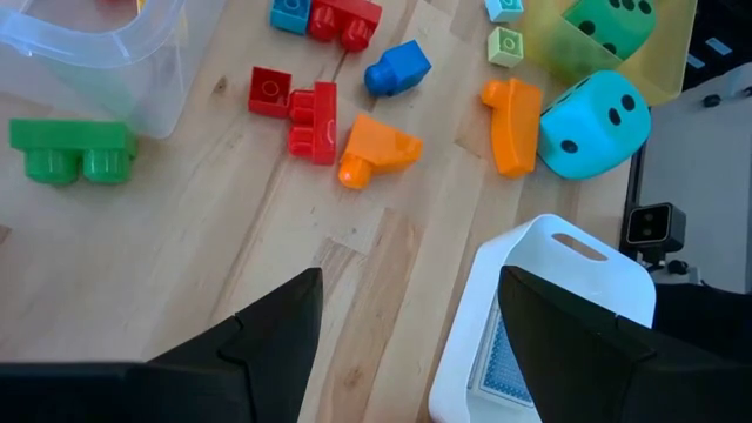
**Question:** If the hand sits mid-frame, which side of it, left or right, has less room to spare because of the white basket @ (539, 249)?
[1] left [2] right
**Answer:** 2

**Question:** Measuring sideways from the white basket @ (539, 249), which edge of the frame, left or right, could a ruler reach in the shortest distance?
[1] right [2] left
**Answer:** 1

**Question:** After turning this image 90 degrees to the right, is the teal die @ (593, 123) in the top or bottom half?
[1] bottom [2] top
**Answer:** 1

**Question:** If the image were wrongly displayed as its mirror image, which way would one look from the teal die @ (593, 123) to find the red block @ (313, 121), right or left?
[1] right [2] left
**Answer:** 1

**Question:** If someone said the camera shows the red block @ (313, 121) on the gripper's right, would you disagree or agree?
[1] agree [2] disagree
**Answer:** 2

